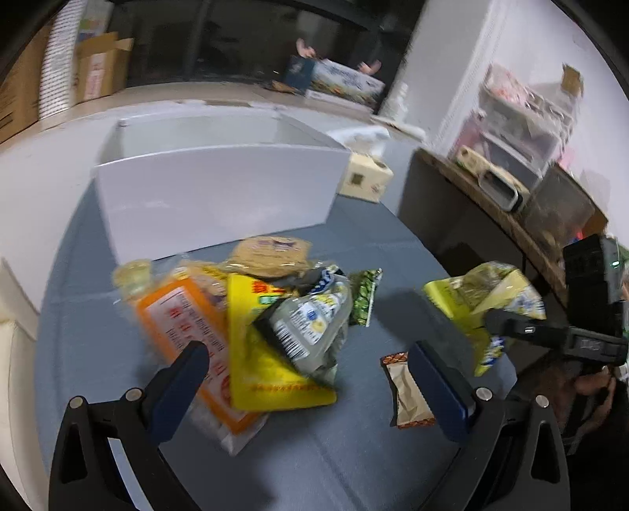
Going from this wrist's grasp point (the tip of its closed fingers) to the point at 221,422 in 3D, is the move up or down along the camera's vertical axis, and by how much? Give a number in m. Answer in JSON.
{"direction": "down", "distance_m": 0.072}

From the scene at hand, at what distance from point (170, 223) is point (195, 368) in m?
0.173

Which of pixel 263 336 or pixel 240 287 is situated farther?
pixel 240 287

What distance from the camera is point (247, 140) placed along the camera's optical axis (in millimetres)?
380

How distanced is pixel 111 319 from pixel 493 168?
2.963ft

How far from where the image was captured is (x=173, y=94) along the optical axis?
1.171 feet

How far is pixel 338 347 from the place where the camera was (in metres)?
0.192

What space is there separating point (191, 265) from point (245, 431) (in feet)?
0.513

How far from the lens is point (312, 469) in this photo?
0.457ft

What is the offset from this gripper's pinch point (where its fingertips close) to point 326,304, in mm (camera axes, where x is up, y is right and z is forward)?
(12, 11, 38)

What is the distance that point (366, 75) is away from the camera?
65.3cm

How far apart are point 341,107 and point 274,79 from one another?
1.166 ft

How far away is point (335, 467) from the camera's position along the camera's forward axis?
143 mm

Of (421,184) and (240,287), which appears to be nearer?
(240,287)

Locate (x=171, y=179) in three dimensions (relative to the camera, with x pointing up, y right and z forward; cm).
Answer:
(8.2, -12.2, 17.6)

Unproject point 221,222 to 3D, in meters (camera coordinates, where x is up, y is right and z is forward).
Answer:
(0.054, -0.096, 0.249)

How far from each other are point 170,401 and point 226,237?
224mm

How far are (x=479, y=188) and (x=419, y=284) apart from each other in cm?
45.8

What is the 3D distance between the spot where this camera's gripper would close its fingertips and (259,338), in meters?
0.065

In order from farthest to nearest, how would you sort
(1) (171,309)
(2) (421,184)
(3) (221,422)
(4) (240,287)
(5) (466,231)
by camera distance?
(5) (466,231) > (2) (421,184) > (4) (240,287) > (1) (171,309) > (3) (221,422)

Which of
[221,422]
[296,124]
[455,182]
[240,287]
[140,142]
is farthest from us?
[455,182]

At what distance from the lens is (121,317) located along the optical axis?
6.77 inches

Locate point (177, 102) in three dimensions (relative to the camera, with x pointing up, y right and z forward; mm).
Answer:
(303, -236, 305)

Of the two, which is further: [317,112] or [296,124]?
[317,112]

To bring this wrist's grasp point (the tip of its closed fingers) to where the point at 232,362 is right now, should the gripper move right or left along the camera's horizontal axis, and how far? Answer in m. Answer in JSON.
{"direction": "left", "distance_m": 0.056}

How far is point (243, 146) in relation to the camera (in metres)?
0.196

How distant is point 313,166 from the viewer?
26.1 centimetres
